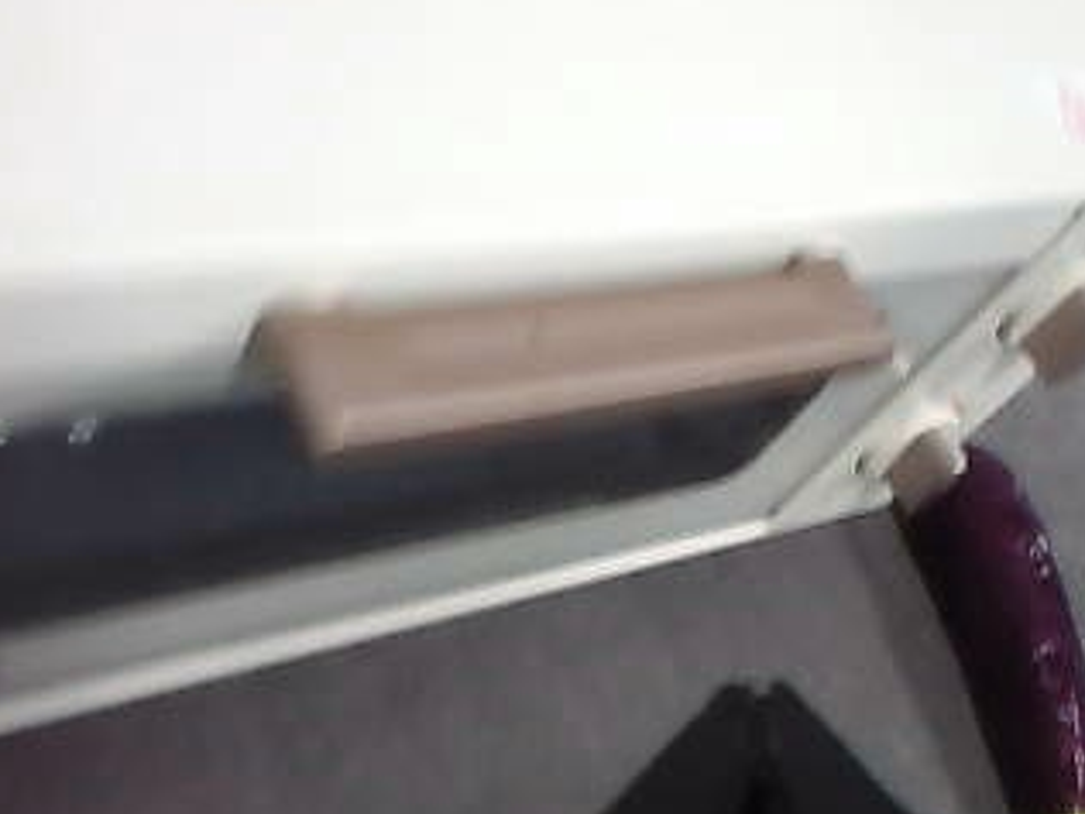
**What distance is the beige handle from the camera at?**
approximately 288 millimetres

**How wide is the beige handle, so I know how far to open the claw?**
approximately 24 millimetres

